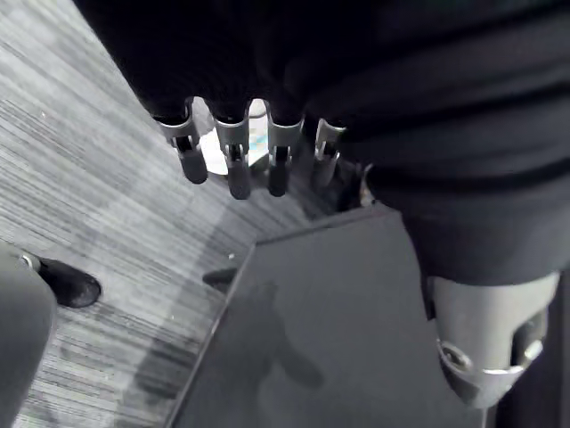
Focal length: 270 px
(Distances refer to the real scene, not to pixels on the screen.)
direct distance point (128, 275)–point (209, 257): 17.2 centimeters.
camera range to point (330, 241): 28.0 centimeters.
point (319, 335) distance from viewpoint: 22.0 centimeters.
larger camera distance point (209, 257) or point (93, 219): Point (209, 257).
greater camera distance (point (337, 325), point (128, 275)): Point (128, 275).
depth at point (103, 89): 56.7 centimeters.
